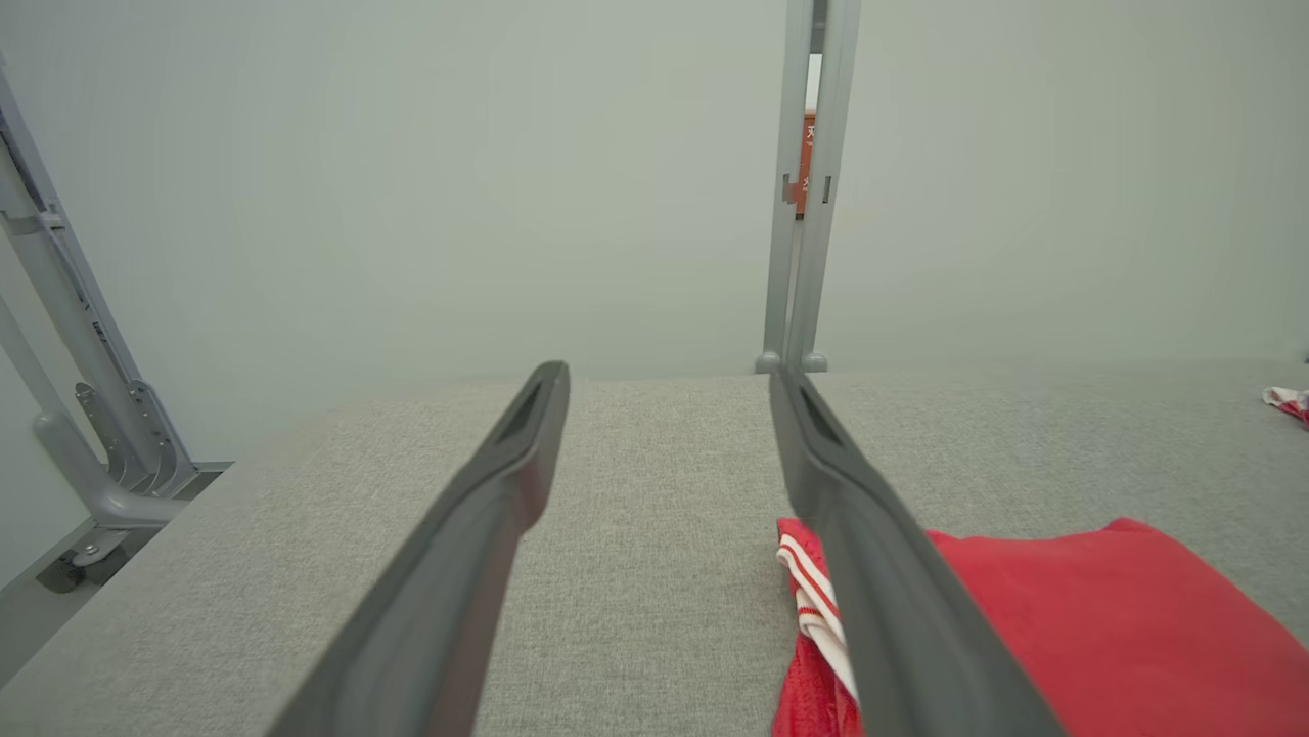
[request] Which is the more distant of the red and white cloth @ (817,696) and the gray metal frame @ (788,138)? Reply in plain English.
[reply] The gray metal frame is farther.
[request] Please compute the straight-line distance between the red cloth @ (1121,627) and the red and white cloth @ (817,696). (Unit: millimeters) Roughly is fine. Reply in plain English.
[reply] The distance is about 118 mm.
